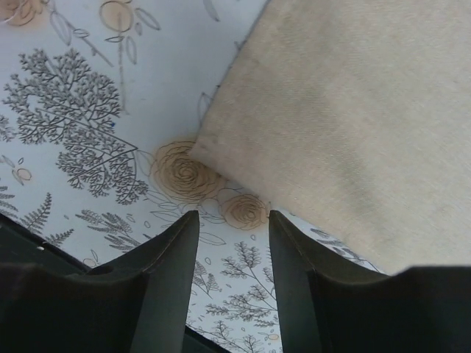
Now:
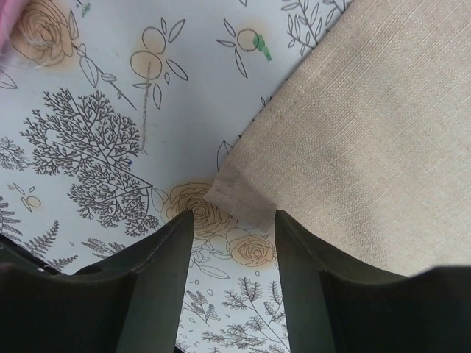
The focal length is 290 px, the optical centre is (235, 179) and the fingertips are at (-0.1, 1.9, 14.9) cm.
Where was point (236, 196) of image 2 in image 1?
[221, 152]
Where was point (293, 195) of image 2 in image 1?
[279, 149]
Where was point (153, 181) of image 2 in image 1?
[137, 143]
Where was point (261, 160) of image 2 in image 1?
[242, 111]
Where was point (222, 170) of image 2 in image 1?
[204, 124]
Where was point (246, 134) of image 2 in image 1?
[224, 84]
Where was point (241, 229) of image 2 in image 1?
[231, 189]
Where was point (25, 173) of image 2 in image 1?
[12, 144]
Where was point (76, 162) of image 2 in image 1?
[60, 128]
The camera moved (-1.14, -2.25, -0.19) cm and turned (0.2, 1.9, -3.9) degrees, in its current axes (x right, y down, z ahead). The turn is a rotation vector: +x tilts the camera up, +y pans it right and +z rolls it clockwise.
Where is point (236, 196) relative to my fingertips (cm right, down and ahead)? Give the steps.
In image 1: (221, 152)
Lens distortion: small
Without the rotation = (221, 152) rotated by (-0.2, -1.9, 3.9) degrees = (213, 152)
Parallax in y = 152 - 196 = -44 px
Pixels from centre = 152 - 179 = -27 px
Depth = (focal length × move down - pixels from centre × move ahead) / parallax = (290 × (-2.25) - (-27) × (-0.19)) / (-44) = (-652.5 - 5.13) / (-44) = -657.63 / (-44) = 14.9 cm
Right of the camera = (x - centre x) × depth / focal length = (236 - 235) × 14.9 / 290 = 0.1 cm
Down from the camera = (y - centre y) × depth / focal length = (196 - 179) × 14.9 / 290 = 0.9 cm
From the fingertips = (right, down, depth) - fingertips = (0.1, 0.9, 14.9) - (-0.1, 1.9, 14.9) = (0.2, -1.0, 0.0) cm
Would closing now pinch that exact spot? maybe
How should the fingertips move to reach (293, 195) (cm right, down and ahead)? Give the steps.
In image 1: (279, 149)
Lens distortion: small
Without the rotation = (279, 149) rotated by (-0.2, -1.9, 3.9) degrees = (271, 153)
Parallax in y = 153 - 195 = -42 px
Pixels from centre = 153 - 179 = -26 px
Depth = (focal length × move down - pixels from centre × move ahead) / parallax = (290 × (-2.25) - (-26) × (-0.19)) / (-42) = (-652.5 - 4.94) / (-42) = -657.44 / (-42) = 15.7 cm
Right of the camera = (x - centre x) × depth / focal length = (293 - 235) × 15.7 / 290 = 3.1 cm
Down from the camera = (y - centre y) × depth / focal length = (195 - 179) × 15.7 / 290 = 0.9 cm
From the fingertips = (right, down, depth) - fingertips = (3.1, 0.9, 15.7) - (-0.1, 1.9, 14.9) = (3.2, -1.0, 0.8) cm
Would closing now pinch that exact spot? maybe
